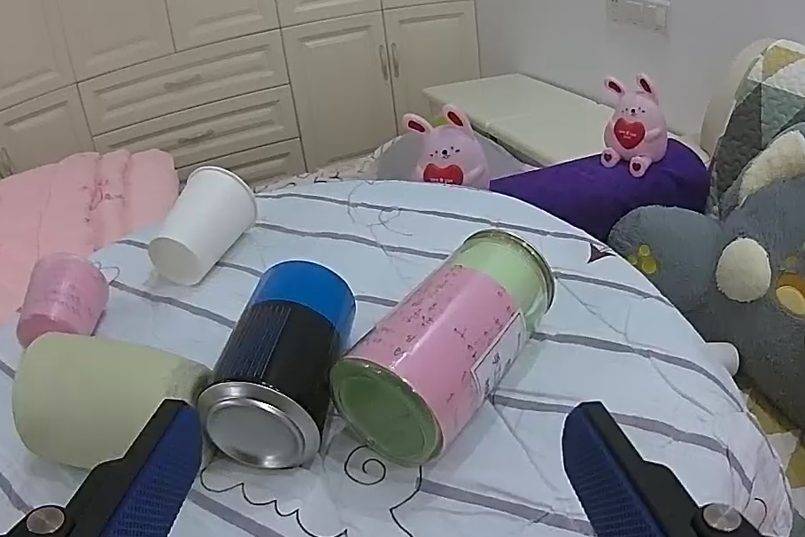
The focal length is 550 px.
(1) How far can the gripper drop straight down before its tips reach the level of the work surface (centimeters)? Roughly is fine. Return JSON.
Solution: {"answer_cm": 12}
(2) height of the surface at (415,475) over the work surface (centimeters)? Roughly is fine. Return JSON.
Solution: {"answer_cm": 0}
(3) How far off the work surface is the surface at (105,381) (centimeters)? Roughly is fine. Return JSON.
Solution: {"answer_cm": 6}
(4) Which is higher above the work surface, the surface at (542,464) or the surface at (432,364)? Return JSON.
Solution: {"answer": "surface at (432,364)"}
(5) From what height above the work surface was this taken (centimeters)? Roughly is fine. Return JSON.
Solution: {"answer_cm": 22}
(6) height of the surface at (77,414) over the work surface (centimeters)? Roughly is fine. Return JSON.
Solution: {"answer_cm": 5}
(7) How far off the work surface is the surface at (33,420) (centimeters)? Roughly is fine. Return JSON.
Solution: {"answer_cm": 5}
